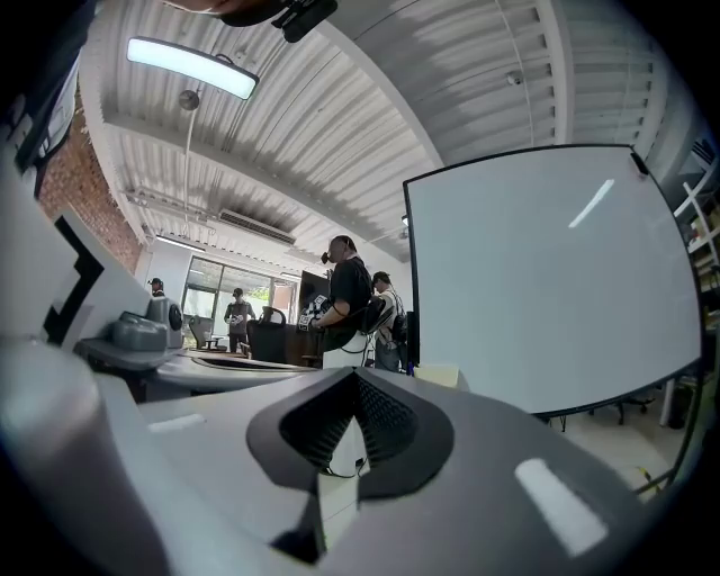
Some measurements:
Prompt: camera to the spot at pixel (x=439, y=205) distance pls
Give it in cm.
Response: 57.0 cm

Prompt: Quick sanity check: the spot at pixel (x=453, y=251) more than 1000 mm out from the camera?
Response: no

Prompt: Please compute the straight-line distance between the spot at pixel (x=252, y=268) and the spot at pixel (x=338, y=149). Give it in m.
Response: 4.155 m

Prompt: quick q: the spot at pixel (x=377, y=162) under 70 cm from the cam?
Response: no

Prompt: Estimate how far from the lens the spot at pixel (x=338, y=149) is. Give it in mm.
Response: 1562 mm

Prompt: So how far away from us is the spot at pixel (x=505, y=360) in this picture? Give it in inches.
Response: 13.9 in

